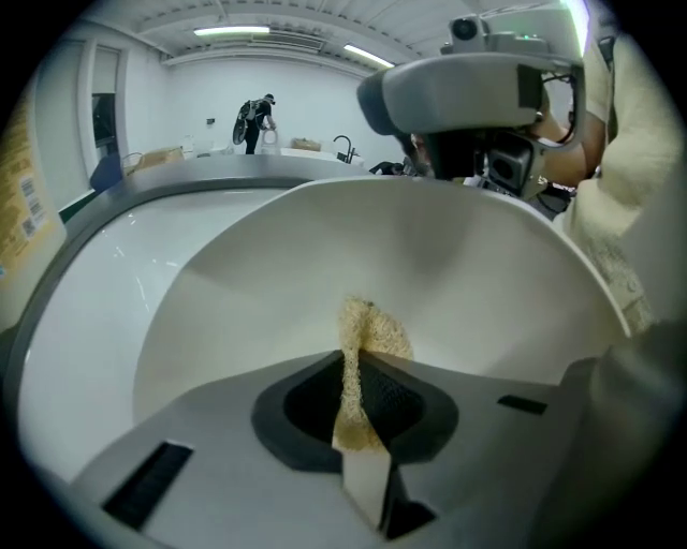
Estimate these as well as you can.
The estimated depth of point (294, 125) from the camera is 281.2 cm.
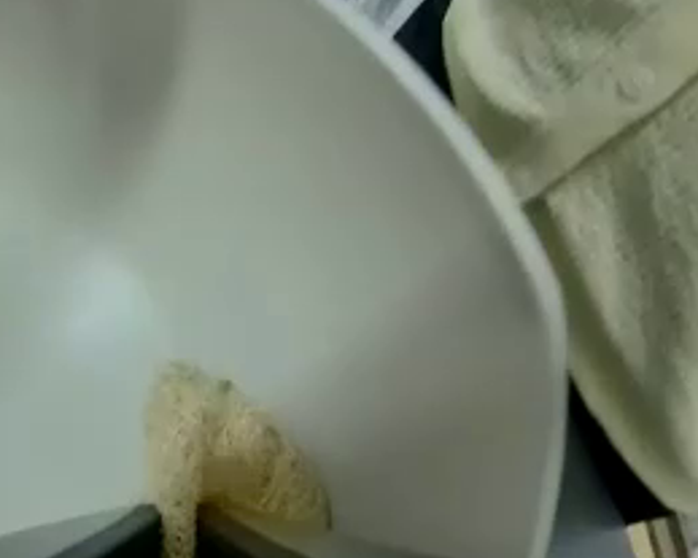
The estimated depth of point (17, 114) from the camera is 11.0 cm.
